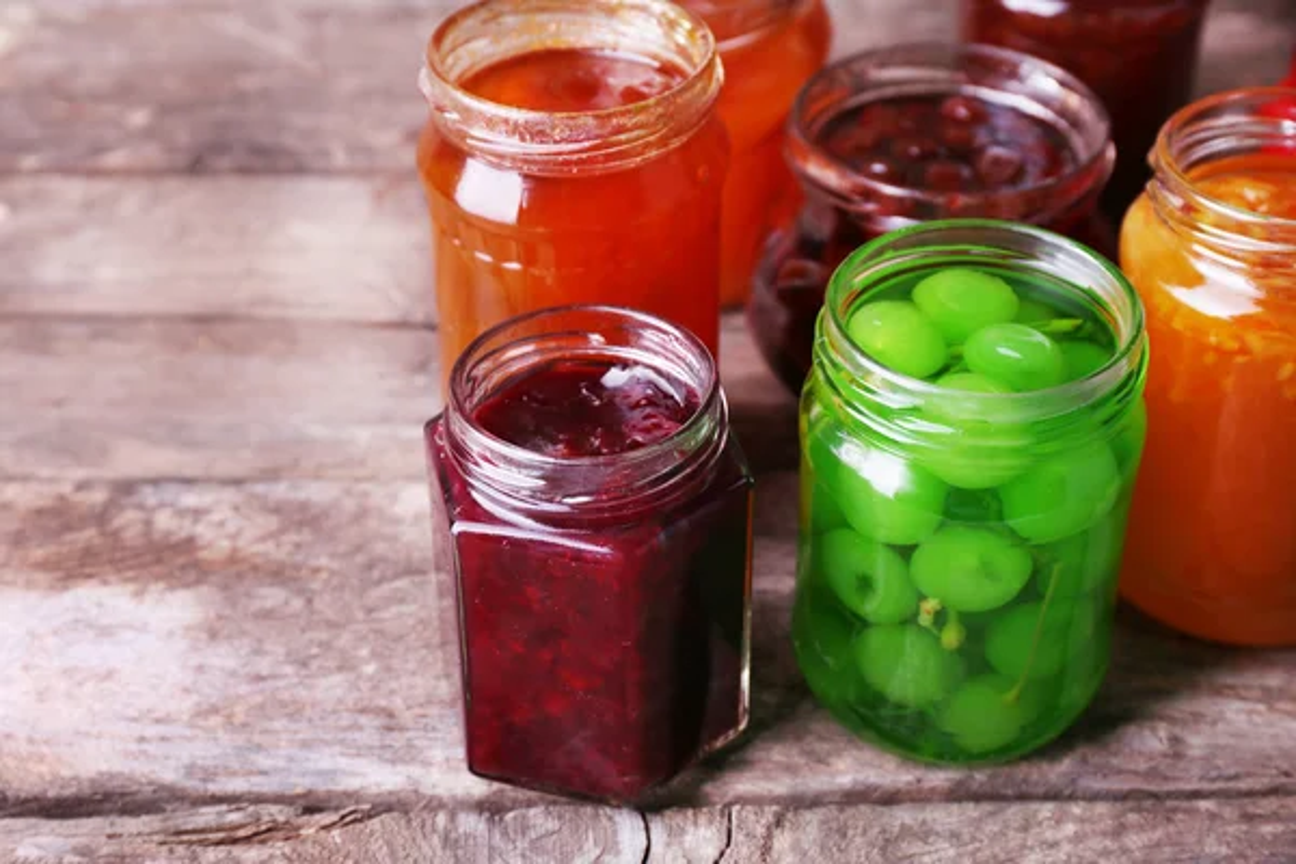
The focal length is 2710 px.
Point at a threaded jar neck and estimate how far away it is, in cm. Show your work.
Pixel: (1003, 255)
Endpoints: (817, 329), (1145, 338)
Size in the image = √((1145 - 817)² + (338 - 329)²) = 328 px
Actual size ≈ 6.5 cm
Distance = focal length × actual size / size in the image = 2710 × 6.5 / 328 = 53.7 cm
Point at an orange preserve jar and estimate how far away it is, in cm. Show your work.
Pixel: (1217, 374)
Endpoints: (1217, 638), (1225, 93)
Size in the image = √((1225 - 1217)² + (638 - 93)²) = 545 px
Actual size ≈ 11.5 cm
Distance = focal length × actual size / size in the image = 2710 × 11.5 / 545 = 57.2 cm
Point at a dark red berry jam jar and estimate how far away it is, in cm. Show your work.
Pixel: (595, 549)
Endpoints: (577, 307), (612, 800)
Size in the image = √((612 - 577)² + (800 - 307)²) = 494 px
Actual size ≈ 9.8 cm
Distance = focal length × actual size / size in the image = 2710 × 9.8 / 494 = 53.8 cm
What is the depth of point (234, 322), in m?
0.69
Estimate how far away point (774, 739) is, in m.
0.57
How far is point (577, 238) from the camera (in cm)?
57.4
